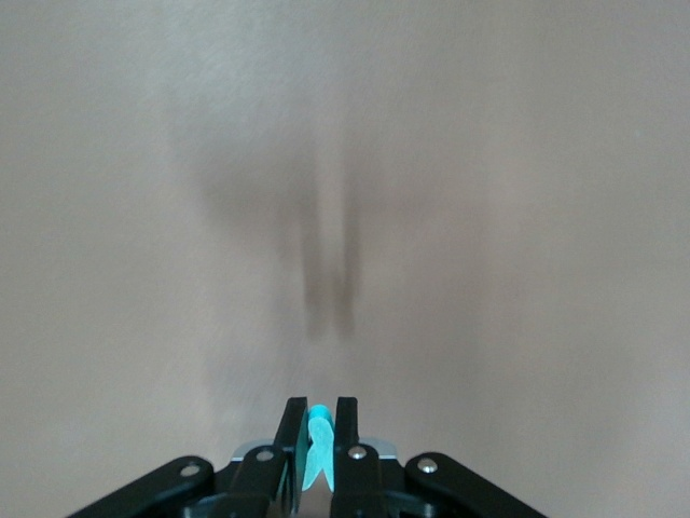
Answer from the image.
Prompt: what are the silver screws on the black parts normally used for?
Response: fastening parts together

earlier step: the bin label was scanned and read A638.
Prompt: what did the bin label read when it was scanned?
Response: the bin label read A638.

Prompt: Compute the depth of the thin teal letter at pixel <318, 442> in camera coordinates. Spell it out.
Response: Six inches.

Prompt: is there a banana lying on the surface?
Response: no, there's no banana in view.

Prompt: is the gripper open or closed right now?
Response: closed on a small teal piece

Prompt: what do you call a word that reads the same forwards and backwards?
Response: a palindrome

